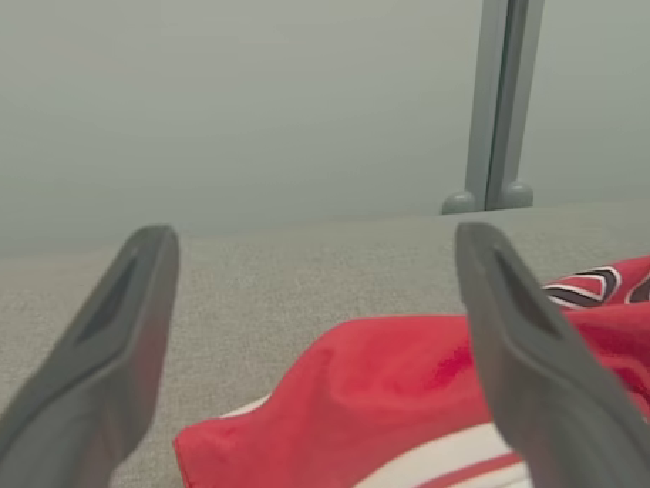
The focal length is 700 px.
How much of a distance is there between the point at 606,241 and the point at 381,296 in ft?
0.533

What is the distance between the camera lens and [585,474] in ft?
0.227

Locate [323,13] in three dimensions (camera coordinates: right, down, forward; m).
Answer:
(-0.002, -0.227, 0.673)

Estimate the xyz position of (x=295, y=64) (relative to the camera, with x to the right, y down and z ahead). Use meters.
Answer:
(-0.030, -0.181, 0.692)

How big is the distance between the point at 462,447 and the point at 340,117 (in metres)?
0.552

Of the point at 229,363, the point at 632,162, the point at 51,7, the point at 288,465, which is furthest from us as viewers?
the point at 632,162

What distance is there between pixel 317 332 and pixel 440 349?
0.125 m

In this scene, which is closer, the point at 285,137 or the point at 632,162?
the point at 285,137

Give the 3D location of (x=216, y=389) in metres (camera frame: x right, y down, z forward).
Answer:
(-0.049, 0.066, 0.325)

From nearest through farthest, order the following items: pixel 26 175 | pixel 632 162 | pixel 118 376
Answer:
pixel 118 376, pixel 26 175, pixel 632 162

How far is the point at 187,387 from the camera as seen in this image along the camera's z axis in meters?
0.328

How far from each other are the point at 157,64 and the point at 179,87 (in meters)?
0.031

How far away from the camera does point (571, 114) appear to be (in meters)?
0.800

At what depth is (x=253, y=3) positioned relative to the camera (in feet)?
2.147

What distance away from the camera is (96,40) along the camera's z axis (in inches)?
25.15

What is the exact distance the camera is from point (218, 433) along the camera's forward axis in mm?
252

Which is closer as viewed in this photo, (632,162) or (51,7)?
(51,7)

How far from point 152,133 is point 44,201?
130 millimetres

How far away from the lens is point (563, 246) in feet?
1.454

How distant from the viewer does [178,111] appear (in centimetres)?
69.0

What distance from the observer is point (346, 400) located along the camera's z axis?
0.768 ft

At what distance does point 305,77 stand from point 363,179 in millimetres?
137
